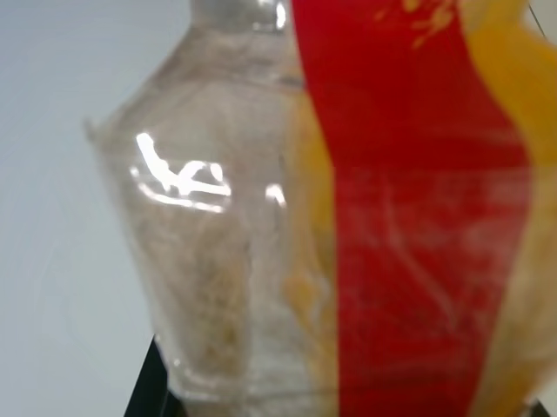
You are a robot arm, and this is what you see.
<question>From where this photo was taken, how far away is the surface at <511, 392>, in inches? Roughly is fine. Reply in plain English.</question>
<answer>The surface at <511, 392> lies at roughly 3 inches from the camera.</answer>
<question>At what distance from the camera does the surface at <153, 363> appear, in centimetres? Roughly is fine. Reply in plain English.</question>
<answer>The surface at <153, 363> is at a depth of 7 centimetres.</answer>
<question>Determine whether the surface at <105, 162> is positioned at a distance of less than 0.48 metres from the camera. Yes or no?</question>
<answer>yes</answer>
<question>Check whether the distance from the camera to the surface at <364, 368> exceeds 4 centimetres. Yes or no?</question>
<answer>yes</answer>
